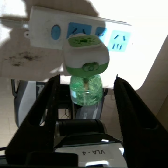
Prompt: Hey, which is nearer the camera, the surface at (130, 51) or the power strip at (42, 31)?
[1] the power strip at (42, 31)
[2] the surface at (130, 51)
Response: [1] the power strip at (42, 31)

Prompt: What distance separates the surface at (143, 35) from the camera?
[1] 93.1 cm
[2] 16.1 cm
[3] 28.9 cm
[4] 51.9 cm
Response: [3] 28.9 cm

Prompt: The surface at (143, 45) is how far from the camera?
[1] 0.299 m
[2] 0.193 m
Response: [1] 0.299 m

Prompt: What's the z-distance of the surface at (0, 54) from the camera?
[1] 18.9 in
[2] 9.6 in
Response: [2] 9.6 in

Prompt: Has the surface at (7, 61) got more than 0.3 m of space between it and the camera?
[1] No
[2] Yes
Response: [1] No

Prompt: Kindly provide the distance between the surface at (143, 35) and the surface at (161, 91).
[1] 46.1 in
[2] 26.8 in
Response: [1] 46.1 in

